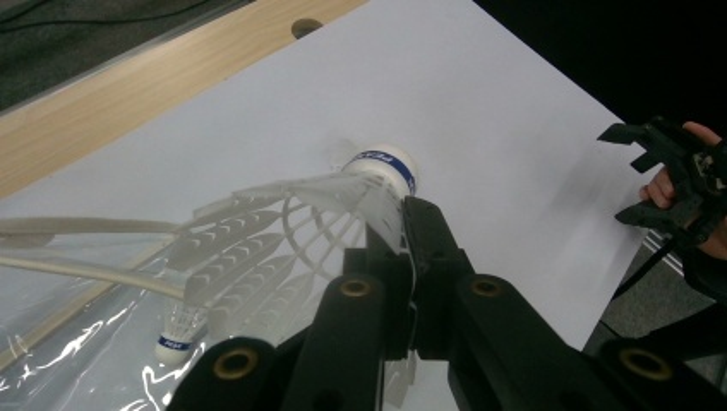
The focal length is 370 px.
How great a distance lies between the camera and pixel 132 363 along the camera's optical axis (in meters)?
0.31

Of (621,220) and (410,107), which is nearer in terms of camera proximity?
(621,220)

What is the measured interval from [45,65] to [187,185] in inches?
43.45

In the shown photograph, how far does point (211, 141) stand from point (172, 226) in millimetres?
103

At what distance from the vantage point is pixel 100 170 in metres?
0.36

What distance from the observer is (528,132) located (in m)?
0.51

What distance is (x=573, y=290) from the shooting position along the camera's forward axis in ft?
1.40

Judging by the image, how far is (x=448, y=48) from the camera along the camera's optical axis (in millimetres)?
536

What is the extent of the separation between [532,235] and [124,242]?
43.5cm

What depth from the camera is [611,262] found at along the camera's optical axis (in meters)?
0.45

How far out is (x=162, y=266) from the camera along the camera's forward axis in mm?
341

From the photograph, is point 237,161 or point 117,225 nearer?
point 117,225

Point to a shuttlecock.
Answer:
(343,201)

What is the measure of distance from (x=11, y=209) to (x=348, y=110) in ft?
1.14

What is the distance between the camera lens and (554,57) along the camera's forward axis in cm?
65.1

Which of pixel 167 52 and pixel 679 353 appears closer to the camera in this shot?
pixel 167 52

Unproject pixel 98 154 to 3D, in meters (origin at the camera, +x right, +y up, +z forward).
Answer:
(-0.267, 0.051, 0.371)

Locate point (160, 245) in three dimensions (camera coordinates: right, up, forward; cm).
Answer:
(-19.1, -3.8, 34.7)
